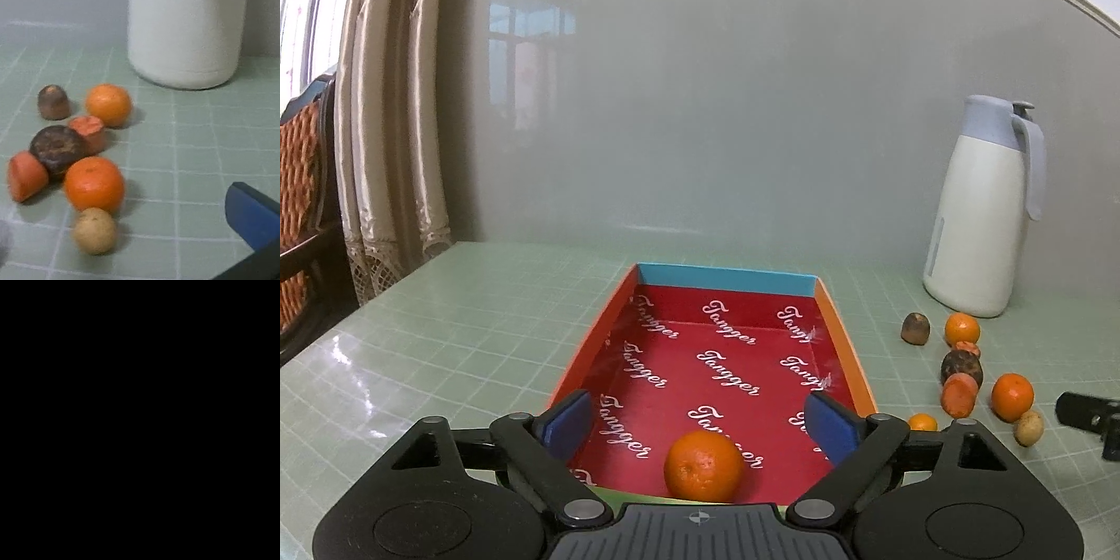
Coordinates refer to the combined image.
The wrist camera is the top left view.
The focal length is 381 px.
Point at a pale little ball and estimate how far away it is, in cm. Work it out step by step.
Location: (94, 230)
Edges: (72, 231), (118, 231)
Apparent size = 118 - 72 = 46 px
Actual size: about 2.7 cm
Depth = focal length * actual size / apparent size = 381 * 2.7 / 46 = 22.4 cm
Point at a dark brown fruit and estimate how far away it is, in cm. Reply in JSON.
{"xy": [57, 149], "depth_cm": 27.7}
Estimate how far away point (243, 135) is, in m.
0.330
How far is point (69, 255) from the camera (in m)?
0.219
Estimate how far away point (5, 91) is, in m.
0.402
